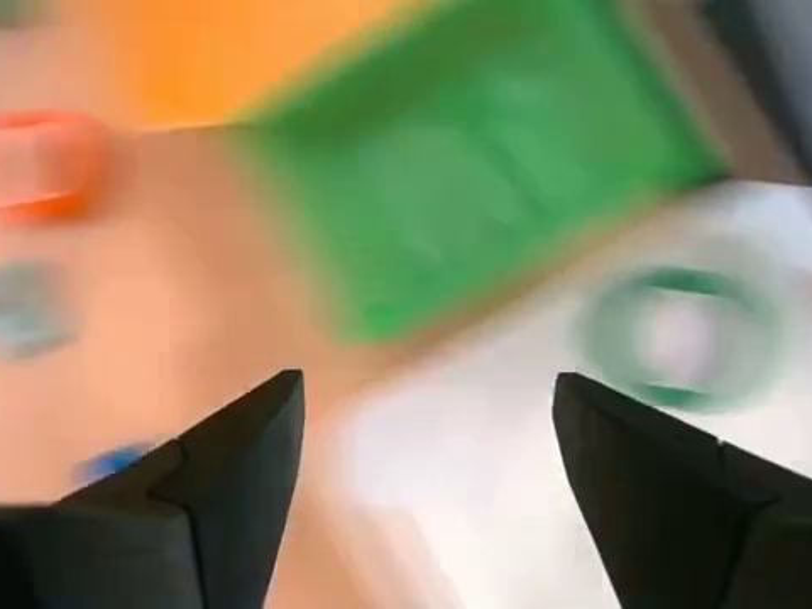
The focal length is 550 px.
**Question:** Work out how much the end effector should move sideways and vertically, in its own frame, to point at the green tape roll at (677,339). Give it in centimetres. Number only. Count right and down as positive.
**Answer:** 12.5, 4.8

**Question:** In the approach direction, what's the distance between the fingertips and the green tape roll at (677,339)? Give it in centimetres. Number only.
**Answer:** 13.4

